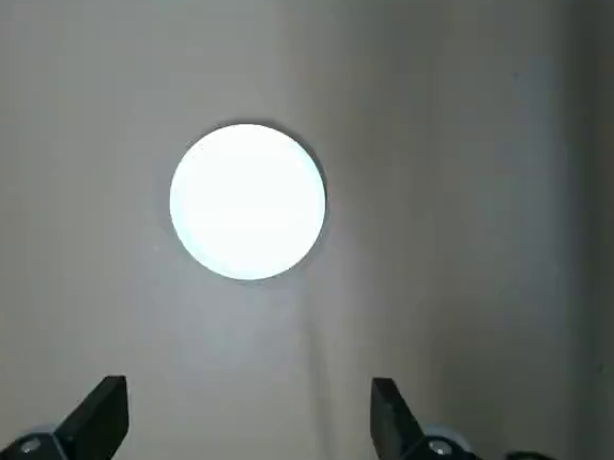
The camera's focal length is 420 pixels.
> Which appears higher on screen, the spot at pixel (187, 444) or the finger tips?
The finger tips are higher in the photo.
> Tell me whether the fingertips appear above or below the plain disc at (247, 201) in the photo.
In the photo, the fingertips are below the plain disc at (247, 201).
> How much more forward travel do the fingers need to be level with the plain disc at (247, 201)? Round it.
The plain disc at (247, 201) is 0.36 meters ahead.
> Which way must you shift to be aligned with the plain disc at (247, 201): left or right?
It's left for the plain disc at (247, 201).
